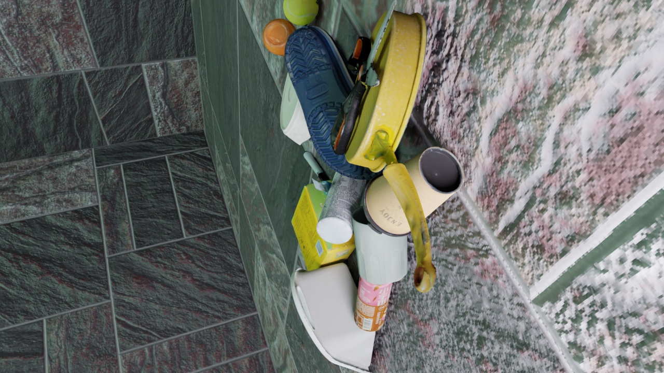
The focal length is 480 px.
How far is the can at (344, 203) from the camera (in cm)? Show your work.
Edges: (348, 177), (330, 243)
Physical size across the view ~ 11.5 cm
Size in the image = sqrt((348 - 330)**2 + (243 - 177)**2) = 68 px
Distance = focal length * physical size / size in the image = 480 * 11.5 / 68 = 81.2 cm
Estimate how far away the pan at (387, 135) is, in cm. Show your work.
Edges: (410, 14), (421, 292)
Physical size across the view ~ 31.9 cm
Size in the image = sqrt((421 - 410)**2 + (292 - 14)**2) = 278 px
Distance = focal length * physical size / size in the image = 480 * 31.9 / 278 = 55.1 cm
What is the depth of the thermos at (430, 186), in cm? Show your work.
Edges: (371, 226), (454, 154)
Physical size across the view ~ 14.1 cm
Size in the image = sqrt((454 - 371)**2 + (226 - 154)**2) = 110 px
Distance = focal length * physical size / size in the image = 480 * 14.1 / 110 = 61.5 cm
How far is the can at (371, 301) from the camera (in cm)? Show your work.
Edges: (375, 284), (366, 330)
Physical size across the view ~ 8.5 cm
Size in the image = sqrt((375 - 366)**2 + (330 - 284)**2) = 47 px
Distance = focal length * physical size / size in the image = 480 * 8.5 / 47 = 86.8 cm
